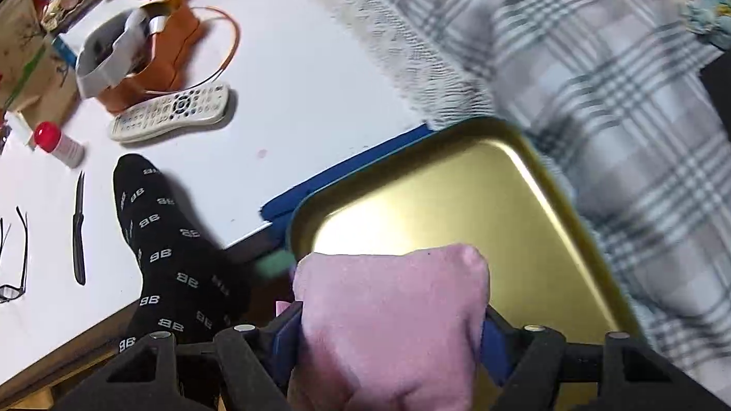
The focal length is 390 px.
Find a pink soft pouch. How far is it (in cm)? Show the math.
Location: (389, 323)
Edges: (301, 340), (482, 329)
Size in pixels = √((482 - 301)² + (340 - 329)²) = 181 px
Physical size ≈ 5.8 cm
Depth = focal length × physical size / size in pixels = 390 × 5.8 / 181 = 12.5 cm
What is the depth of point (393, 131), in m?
0.35
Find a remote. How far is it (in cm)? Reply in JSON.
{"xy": [171, 112], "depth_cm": 36.6}
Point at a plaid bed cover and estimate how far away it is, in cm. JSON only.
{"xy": [597, 37], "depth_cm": 25.2}
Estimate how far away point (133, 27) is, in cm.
34.1
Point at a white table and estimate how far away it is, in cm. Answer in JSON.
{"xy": [285, 63], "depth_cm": 39.6}
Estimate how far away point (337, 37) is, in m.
0.40
